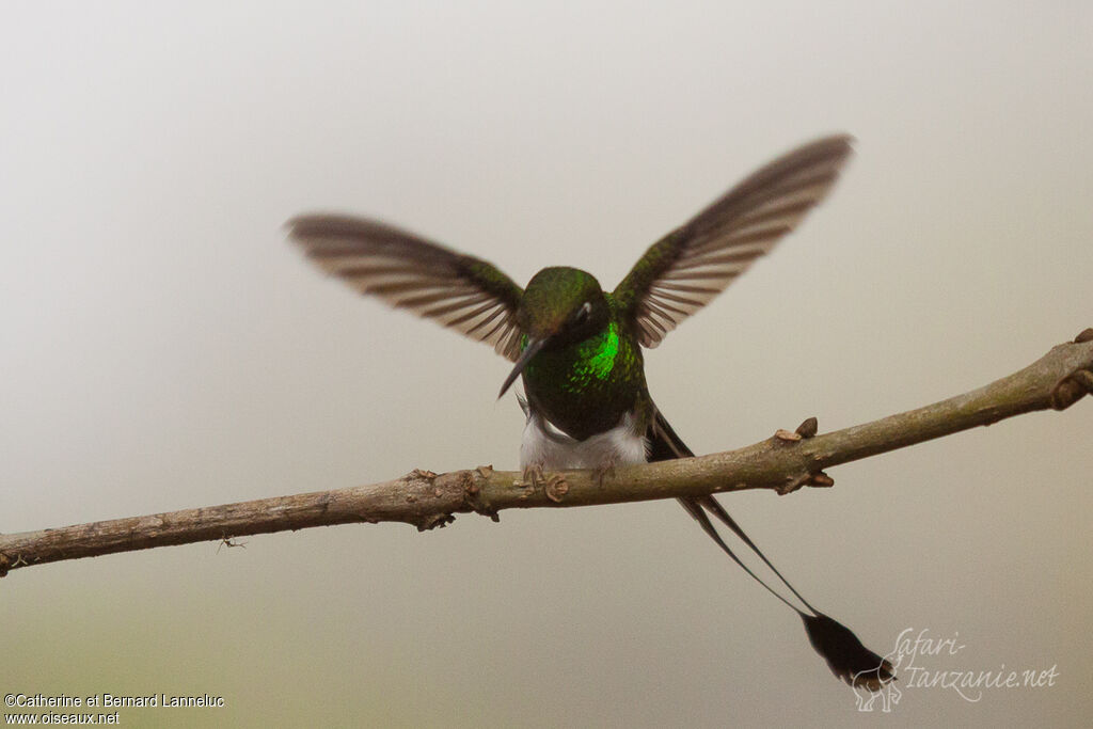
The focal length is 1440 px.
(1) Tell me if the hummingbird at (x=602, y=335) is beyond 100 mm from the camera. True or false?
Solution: True
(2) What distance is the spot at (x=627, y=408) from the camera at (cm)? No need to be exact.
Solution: 26 cm
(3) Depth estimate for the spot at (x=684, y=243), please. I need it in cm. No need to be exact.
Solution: 25 cm
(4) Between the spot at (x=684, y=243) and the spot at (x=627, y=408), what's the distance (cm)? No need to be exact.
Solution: 3 cm
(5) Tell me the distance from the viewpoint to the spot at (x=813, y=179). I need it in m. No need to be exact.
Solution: 0.24 m
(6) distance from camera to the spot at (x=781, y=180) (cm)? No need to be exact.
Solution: 24 cm
